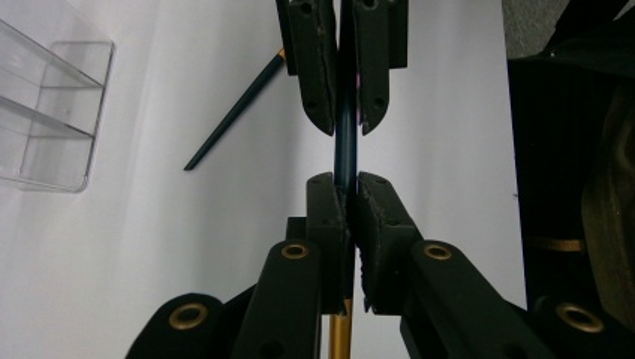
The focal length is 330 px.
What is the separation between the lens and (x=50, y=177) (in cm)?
24.0

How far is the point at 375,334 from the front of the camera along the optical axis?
20.3 cm

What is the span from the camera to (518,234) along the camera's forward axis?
206mm

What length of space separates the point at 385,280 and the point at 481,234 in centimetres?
15.8

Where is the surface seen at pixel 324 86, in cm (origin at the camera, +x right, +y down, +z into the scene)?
(0.2, -2.8, 9.8)

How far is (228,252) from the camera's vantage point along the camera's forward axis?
8.73 inches

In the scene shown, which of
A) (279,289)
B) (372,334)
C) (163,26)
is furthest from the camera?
(163,26)

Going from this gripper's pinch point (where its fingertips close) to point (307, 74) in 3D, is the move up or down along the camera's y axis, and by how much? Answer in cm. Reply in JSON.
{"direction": "up", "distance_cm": 3.9}

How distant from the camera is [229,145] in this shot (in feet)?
0.775

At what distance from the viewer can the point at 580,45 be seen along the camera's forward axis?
13.99 inches

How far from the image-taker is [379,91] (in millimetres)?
98

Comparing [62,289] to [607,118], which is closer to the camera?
[62,289]

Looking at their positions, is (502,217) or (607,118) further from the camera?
(607,118)

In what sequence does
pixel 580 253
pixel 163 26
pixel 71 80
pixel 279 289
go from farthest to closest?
pixel 580 253 > pixel 163 26 > pixel 71 80 > pixel 279 289

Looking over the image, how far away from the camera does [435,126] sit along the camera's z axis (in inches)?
8.85

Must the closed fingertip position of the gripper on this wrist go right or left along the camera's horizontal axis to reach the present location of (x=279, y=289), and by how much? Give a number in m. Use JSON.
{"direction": "left", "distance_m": 0.017}

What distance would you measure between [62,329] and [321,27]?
0.266 meters

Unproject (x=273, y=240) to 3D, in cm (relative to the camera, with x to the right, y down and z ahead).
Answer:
(-3.0, 4.1, 22.0)

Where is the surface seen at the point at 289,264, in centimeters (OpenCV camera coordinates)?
(-0.6, 1.8, 6.8)

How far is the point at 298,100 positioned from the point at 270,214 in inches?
3.34

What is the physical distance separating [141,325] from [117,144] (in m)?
0.133

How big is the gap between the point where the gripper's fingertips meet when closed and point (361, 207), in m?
0.020

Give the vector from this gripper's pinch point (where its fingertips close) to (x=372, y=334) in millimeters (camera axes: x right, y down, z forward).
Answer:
(25, 90, 90)

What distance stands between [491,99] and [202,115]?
0.208 metres

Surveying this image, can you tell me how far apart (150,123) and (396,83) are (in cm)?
18.6

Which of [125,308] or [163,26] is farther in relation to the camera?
[163,26]

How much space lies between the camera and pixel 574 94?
1.034ft
